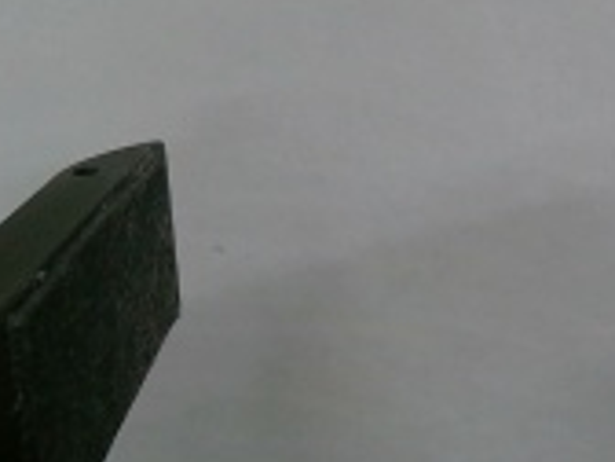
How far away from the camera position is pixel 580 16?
137 mm

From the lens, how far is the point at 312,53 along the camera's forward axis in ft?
0.466

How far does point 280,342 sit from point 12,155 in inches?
2.26

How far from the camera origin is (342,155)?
13.5cm

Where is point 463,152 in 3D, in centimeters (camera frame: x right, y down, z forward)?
(2.7, -1.3, 13.2)

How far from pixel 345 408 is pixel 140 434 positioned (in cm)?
3.1

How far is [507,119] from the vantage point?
13.3cm

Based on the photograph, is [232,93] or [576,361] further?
[232,93]

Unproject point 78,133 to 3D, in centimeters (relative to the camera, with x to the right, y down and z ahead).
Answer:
(-3.9, -1.7, 14.3)

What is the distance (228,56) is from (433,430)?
7.3cm

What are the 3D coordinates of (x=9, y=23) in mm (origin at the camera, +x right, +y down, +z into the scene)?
(-54, -38, 152)

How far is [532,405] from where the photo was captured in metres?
0.119

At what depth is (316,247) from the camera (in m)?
0.131

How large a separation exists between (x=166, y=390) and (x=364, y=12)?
7.3cm

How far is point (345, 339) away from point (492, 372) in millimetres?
23

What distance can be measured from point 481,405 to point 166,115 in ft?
0.237

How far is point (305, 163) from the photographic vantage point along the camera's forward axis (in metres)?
0.136

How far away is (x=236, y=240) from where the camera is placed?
13.3 cm

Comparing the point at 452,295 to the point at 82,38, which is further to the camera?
the point at 82,38

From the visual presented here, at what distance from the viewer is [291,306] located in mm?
129
